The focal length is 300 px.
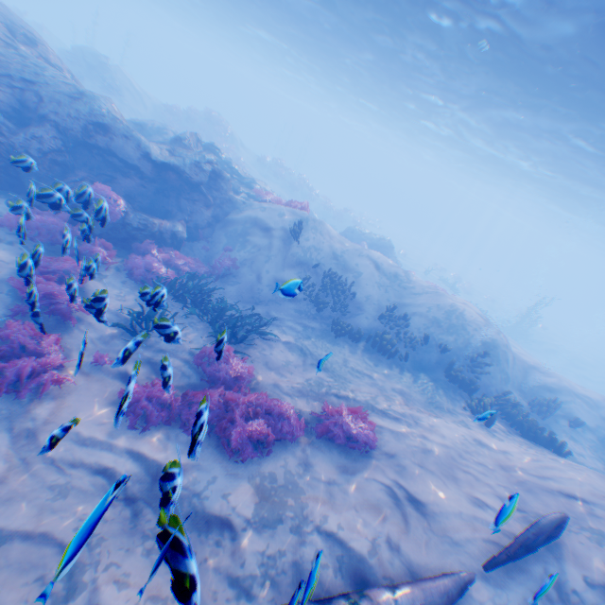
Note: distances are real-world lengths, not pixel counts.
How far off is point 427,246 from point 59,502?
2452 inches

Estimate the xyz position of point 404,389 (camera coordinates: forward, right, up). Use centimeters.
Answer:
(1000, 336, -289)

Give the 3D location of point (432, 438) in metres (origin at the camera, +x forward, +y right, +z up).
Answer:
(8.04, 3.45, -3.61)

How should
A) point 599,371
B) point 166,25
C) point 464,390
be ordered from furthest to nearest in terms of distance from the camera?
point 166,25
point 599,371
point 464,390

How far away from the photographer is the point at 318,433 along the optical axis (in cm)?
720

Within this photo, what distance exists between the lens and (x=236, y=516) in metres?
5.43

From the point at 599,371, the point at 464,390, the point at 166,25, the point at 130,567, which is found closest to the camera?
the point at 130,567

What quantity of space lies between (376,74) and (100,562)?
30422mm

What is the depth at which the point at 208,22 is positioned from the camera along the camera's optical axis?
3731 cm

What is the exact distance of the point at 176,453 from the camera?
6.17m

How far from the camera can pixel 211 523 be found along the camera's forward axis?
5262 mm

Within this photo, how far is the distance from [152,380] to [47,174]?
7.89 m

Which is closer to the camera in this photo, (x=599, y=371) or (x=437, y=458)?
(x=437, y=458)

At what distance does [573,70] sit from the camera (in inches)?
459

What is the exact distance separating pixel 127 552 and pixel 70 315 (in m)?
5.28

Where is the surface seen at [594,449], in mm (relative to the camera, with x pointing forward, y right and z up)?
(11633, 11215, -5653)

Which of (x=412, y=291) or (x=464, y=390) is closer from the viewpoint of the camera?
(x=464, y=390)

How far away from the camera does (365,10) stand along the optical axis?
15.4 metres

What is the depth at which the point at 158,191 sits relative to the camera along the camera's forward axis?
481 inches

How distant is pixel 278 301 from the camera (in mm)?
12898

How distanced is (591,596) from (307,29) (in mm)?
30554

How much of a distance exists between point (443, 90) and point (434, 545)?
24.5m

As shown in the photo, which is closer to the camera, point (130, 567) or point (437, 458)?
point (130, 567)
